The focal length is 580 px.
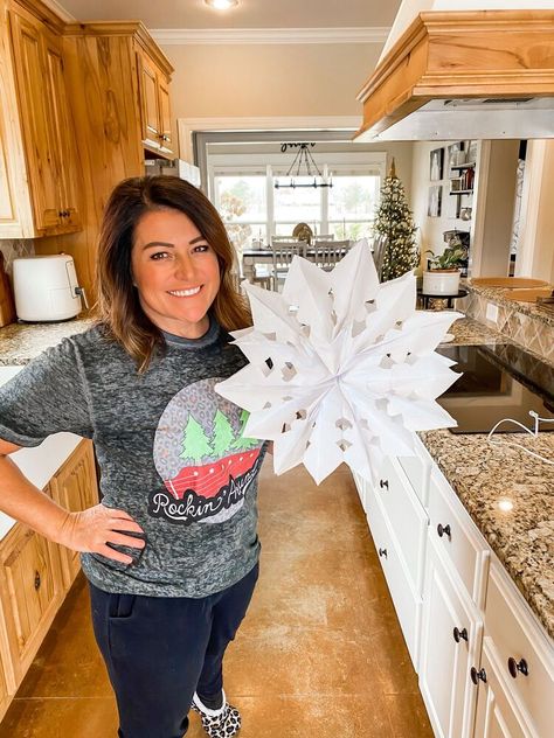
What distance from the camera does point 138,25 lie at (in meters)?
2.87

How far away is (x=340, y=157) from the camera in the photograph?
29.7ft

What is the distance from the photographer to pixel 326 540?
2660 millimetres

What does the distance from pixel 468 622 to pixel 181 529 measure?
63 cm

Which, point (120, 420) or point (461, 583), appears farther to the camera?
point (461, 583)

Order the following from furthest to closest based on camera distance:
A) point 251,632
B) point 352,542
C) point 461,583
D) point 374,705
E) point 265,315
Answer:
point 352,542 > point 251,632 > point 374,705 > point 461,583 > point 265,315

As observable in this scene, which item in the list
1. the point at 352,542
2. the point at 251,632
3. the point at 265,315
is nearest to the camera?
the point at 265,315

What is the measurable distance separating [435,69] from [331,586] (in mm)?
1873

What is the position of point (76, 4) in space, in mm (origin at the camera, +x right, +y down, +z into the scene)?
(-1102, -2008, 3215)

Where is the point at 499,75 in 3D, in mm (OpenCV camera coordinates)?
(480, -633, 1260)

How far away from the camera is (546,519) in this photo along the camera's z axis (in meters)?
1.06

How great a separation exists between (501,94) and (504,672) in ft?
3.84

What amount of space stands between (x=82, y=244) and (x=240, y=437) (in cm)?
240

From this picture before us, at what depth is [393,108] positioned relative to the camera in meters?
1.47

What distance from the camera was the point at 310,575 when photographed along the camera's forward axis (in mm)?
2420

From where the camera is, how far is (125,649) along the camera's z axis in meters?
1.17

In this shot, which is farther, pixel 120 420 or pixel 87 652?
pixel 87 652

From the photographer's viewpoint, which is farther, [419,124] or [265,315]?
[419,124]

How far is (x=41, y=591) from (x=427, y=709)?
4.07 feet

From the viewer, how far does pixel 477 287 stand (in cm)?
278

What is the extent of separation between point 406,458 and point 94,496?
1391 millimetres

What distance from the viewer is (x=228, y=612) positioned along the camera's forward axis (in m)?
1.34

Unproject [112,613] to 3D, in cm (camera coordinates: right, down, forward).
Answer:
(-33, 49, 117)
